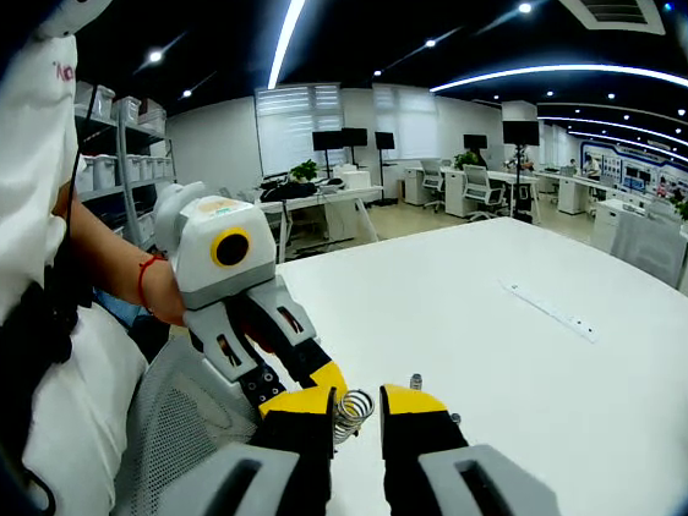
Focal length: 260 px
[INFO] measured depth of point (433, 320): 1.5 feet
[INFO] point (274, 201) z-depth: 7.5 feet
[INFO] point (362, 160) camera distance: 15.7 feet
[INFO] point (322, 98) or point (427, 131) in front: point (322, 98)
